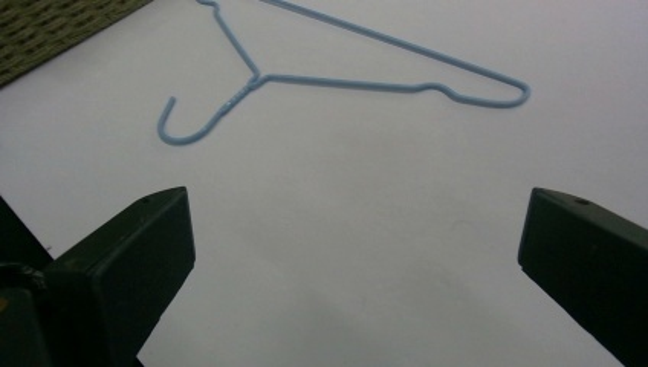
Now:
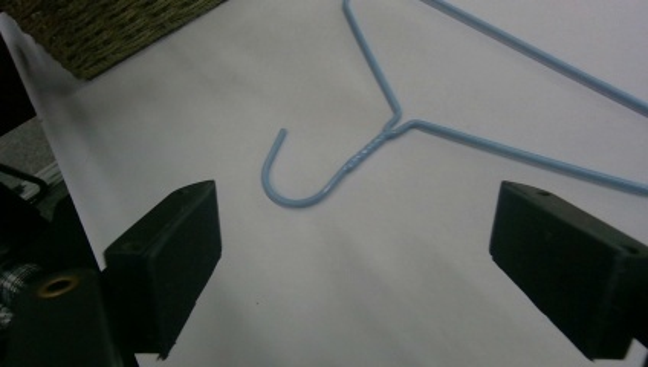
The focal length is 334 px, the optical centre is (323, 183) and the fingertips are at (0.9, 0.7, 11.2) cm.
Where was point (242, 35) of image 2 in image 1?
[133, 42]
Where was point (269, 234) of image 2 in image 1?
[164, 165]
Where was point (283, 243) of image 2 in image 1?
[175, 168]
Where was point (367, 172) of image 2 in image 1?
[237, 113]
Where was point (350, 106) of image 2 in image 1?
[222, 74]
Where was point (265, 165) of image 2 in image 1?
[160, 122]
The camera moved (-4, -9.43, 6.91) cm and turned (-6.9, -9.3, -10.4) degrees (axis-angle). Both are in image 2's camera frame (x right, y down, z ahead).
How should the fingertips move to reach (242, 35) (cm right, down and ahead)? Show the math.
In image 1: (133, 42)
Lens distortion: small
Corrected for the turn = (133, 42) rotated by (6.9, 9.3, 10.4) degrees = (221, -24)
Disparity in y = -24 - 35 = -59 px
Pixels from centre = -24 - 183 = -207 px
Depth = (focal length * move down - pixels from centre * move ahead) / disparity = (334 * (-9.43) - (-207) * 6.91) / (-59) = (-3149.62 - (-1430.37)) / (-59) = -1719.25 / (-59) = 29.1 cm
Right of the camera = (x - centre x) * depth / focal length = (242 - 323) * 29.1 / 334 = -7.1 cm
Down from the camera = (y - centre y) * depth / focal length = (35 - 183) * 29.1 / 334 = -12.9 cm
Offset = (right, down, depth) - fingertips = (-7.1, -12.9, 29.1) - (0.9, 0.7, 11.2) = (-8.0, -13.6, 17.9) cm
Is that point where the fingertips would close? no
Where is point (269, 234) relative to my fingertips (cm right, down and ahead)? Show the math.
In image 1: (164, 165)
Lens distortion: small
Corrected for the turn = (164, 165) rotated by (6.9, 9.3, 10.4) degrees = (233, 104)
Disparity in y = 104 - 234 = -130 px
Pixels from centre = 104 - 183 = -79 px
Depth = (focal length * move down - pixels from centre * move ahead) / disparity = (334 * (-9.43) - (-79) * 6.91) / (-130) = (-3149.62 - (-545.89)) / (-130) = -2603.73 / (-130) = 20.0 cm
Right of the camera = (x - centre x) * depth / focal length = (269 - 323) * 20.0 / 334 = -3.2 cm
Down from the camera = (y - centre y) * depth / focal length = (234 - 183) * 20.0 / 334 = 3.1 cm
Offset = (right, down, depth) - fingertips = (-3.2, 3.1, 20.0) - (0.9, 0.7, 11.2) = (-4.1, 2.4, 8.8) cm
Is that point where the fingertips would close? no
